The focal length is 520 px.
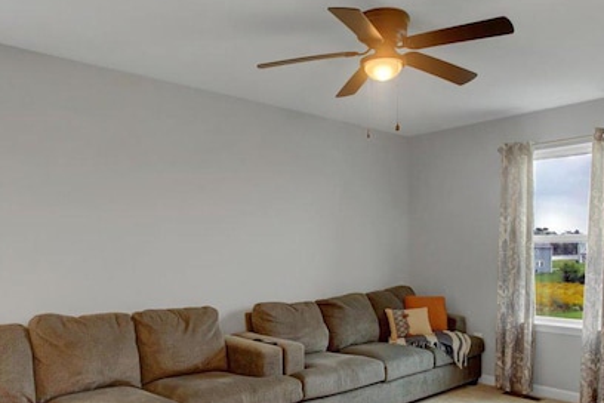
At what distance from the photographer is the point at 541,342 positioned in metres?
4.67

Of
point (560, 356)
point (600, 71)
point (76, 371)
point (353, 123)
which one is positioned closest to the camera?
point (76, 371)

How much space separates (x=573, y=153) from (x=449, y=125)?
1198 mm

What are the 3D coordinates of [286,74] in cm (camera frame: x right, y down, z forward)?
(-11, -90, 385)

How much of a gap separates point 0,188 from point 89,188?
1.76 ft

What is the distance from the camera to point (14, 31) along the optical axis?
3.10 m

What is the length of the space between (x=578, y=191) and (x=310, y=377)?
3.01 meters

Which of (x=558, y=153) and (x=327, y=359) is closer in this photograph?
(x=327, y=359)

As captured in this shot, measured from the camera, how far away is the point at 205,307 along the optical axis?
3892 millimetres

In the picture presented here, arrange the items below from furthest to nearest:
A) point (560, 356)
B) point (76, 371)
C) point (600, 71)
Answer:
point (560, 356) > point (600, 71) > point (76, 371)

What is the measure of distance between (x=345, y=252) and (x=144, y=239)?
84.5 inches

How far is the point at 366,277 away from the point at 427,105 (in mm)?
1828

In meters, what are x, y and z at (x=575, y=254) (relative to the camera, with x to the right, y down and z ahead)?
(2.44, 0.47, 4.67)

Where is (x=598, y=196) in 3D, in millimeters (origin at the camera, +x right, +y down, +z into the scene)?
(2430, -35, 4329)

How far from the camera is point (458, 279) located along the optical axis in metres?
5.35

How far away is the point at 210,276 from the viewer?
412 centimetres

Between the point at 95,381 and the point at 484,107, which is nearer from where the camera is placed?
the point at 95,381

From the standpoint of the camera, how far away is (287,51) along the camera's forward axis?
341 centimetres

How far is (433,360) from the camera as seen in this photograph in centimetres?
444

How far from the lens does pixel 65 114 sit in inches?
137

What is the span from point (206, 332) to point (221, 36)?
1.99 m

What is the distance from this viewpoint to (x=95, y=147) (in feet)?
11.8

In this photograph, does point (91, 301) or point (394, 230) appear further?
point (394, 230)
